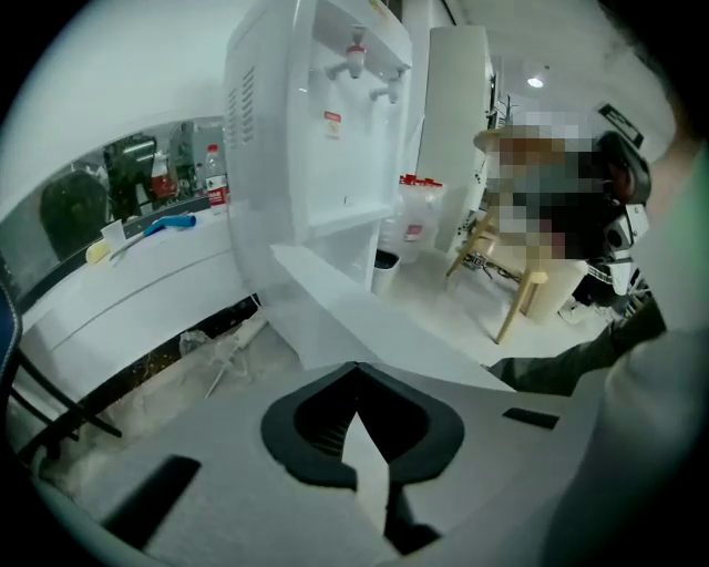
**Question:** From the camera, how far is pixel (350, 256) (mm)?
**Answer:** approx. 477 mm

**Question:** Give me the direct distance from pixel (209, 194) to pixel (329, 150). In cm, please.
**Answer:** approx. 45.2 cm

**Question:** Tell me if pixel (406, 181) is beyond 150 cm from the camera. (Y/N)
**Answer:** N

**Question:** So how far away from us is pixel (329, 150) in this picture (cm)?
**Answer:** approx. 21.7 cm

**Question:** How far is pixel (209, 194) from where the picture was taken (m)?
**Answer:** approx. 0.391 m

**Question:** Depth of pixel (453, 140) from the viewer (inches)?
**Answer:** approx. 34.0 in

